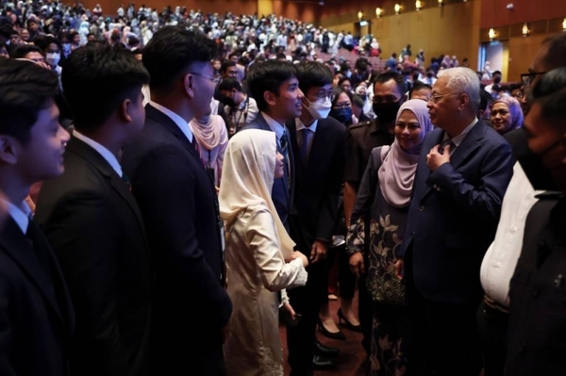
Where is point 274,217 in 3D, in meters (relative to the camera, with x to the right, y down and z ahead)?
(-0.03, 0.12, 2.14)

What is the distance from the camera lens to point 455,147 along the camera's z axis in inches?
90.0

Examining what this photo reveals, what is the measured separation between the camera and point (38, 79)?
1191mm

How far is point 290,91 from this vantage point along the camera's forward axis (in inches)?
101

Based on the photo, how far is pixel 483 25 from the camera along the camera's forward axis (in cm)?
2245

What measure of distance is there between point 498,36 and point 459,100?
22.2 metres

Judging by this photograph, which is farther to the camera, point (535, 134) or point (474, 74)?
point (474, 74)

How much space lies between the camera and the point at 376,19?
30.3 m

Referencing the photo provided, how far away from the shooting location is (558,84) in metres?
1.33

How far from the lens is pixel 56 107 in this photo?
1.26 meters

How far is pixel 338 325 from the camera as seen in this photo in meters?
3.77

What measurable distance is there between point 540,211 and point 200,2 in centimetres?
3350

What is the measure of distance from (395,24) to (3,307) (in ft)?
98.8

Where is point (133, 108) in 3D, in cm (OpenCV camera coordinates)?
(-45, -24, 151)

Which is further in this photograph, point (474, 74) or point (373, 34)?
point (373, 34)

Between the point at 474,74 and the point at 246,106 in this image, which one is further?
the point at 246,106

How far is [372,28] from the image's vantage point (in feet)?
101

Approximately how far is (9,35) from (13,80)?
881 centimetres

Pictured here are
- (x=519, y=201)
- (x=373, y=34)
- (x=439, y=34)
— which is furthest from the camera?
(x=373, y=34)

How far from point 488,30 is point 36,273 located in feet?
79.9

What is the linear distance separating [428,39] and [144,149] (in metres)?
27.2

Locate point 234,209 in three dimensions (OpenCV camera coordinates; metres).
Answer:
(-0.20, 0.09, 2.07)

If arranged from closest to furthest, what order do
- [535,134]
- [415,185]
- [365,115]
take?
[535,134], [415,185], [365,115]
